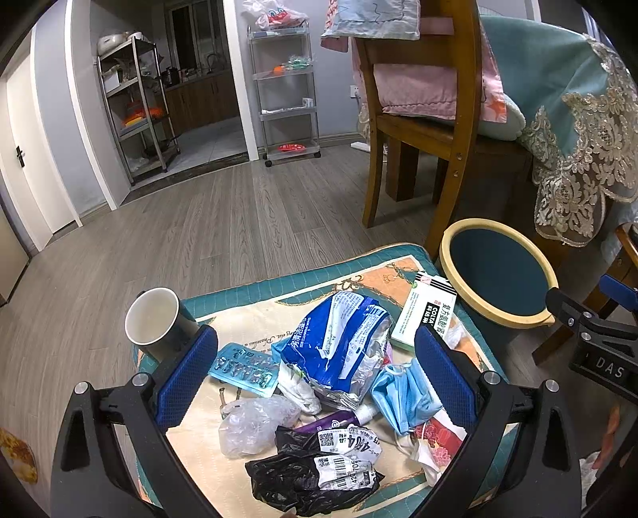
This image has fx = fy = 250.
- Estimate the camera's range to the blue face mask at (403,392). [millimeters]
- 211 mm
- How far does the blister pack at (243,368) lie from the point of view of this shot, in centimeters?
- 27.3 cm
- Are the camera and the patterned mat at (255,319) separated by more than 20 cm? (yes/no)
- yes
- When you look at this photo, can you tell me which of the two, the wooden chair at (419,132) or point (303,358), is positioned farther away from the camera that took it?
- the wooden chair at (419,132)
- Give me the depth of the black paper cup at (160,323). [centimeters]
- 26.0 cm
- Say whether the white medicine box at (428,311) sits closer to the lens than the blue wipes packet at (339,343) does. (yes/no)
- no
